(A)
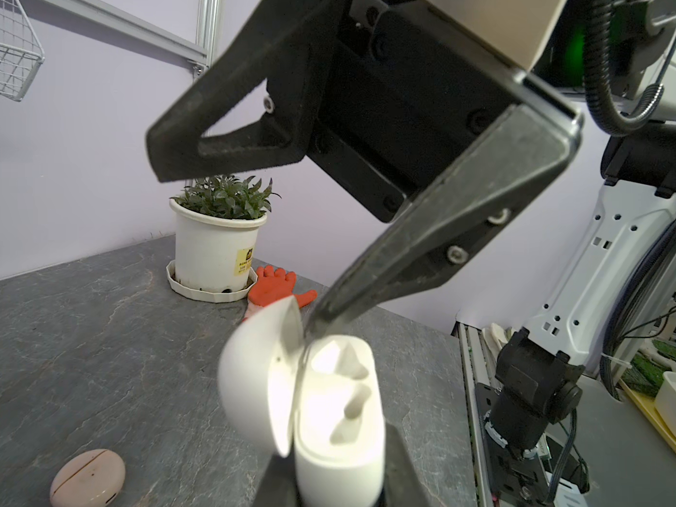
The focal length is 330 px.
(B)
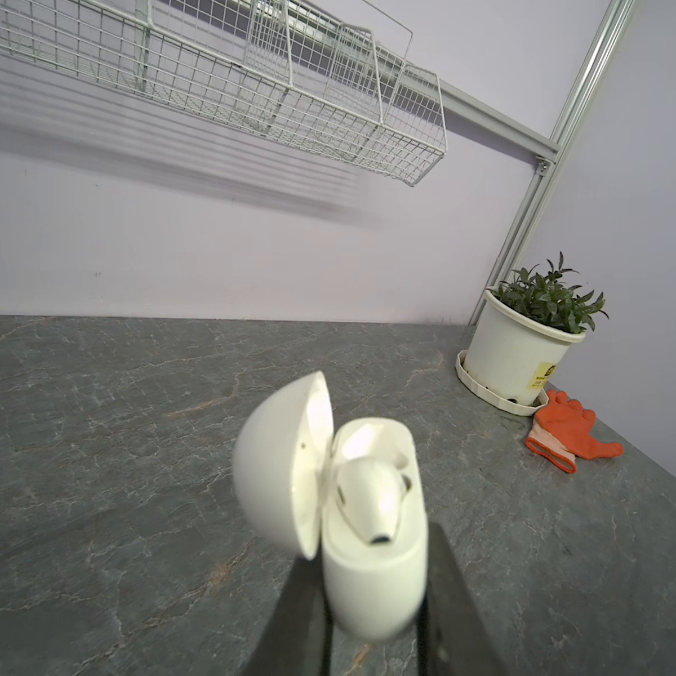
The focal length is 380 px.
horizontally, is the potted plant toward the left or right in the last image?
Right

